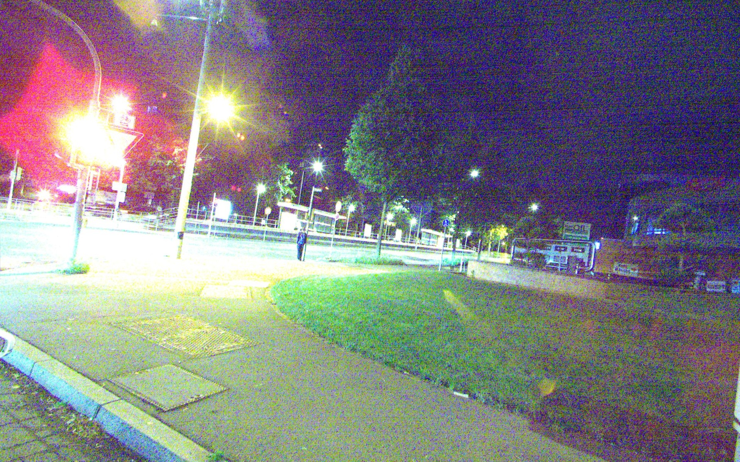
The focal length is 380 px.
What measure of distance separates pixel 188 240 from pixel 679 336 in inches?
950

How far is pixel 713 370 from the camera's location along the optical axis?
456 cm

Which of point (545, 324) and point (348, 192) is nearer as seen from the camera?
point (545, 324)

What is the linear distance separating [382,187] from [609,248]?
4771 cm

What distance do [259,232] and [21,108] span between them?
93.3 feet

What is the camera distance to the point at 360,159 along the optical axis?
24571mm

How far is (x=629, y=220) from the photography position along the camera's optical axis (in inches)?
2153

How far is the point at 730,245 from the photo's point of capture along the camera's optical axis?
38.7 m

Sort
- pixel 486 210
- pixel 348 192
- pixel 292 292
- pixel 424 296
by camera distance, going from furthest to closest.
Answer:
1. pixel 348 192
2. pixel 486 210
3. pixel 292 292
4. pixel 424 296

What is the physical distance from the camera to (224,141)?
230ft

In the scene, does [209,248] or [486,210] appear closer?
[209,248]

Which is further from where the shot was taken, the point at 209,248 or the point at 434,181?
the point at 434,181

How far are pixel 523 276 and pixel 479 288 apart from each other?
1.25 meters

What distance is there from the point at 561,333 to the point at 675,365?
1.27 m

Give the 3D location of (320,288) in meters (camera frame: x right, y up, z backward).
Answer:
(-1.15, -1.02, -8.46)

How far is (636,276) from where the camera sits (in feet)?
180

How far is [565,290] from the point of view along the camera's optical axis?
7569 mm

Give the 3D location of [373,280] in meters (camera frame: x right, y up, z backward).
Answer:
(0.05, -0.89, -9.09)

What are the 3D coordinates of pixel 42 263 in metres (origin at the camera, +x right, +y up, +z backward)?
(-8.41, -0.54, -9.72)

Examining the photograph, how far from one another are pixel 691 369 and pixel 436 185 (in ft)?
68.3

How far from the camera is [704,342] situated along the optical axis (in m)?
5.45

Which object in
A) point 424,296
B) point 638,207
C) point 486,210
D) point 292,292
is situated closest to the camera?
point 424,296

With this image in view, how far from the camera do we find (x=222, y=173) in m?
70.5
